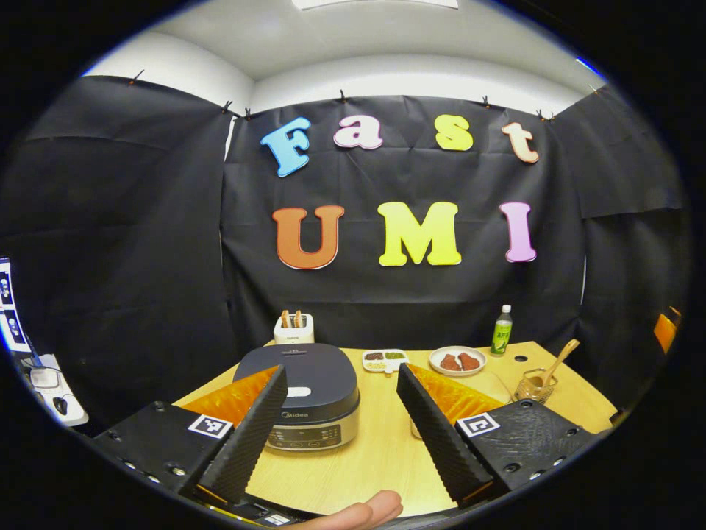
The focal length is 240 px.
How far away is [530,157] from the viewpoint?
2.549ft

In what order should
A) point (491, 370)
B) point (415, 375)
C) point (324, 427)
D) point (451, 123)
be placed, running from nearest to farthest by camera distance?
point (415, 375), point (324, 427), point (491, 370), point (451, 123)

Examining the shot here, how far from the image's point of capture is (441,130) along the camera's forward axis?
882 millimetres

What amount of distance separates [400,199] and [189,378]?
4.307 ft

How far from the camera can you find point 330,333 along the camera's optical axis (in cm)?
97.8

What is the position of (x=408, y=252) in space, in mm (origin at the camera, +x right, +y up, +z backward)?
(233, 61, -957)

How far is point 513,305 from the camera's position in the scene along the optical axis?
856mm

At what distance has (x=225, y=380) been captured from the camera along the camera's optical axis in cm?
54.2

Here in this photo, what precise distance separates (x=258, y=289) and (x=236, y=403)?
0.98 meters

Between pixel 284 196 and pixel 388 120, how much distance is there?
666mm

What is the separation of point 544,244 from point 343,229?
94.5 cm

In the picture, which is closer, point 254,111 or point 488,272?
point 488,272

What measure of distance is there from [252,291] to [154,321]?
49.7 cm

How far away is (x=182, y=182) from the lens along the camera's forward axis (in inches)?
29.45

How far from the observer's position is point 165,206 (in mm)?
692

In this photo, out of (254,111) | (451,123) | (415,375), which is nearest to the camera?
(415,375)

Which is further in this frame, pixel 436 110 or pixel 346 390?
pixel 436 110

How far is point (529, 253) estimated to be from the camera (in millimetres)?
815

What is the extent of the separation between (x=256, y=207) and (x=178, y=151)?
20.26 inches

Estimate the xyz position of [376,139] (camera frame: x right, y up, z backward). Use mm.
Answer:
(114, 661, -936)

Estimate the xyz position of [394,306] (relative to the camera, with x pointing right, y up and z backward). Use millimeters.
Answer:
(174, -197, -952)

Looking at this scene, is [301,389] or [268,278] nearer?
[301,389]

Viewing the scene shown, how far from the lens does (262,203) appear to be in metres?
1.00
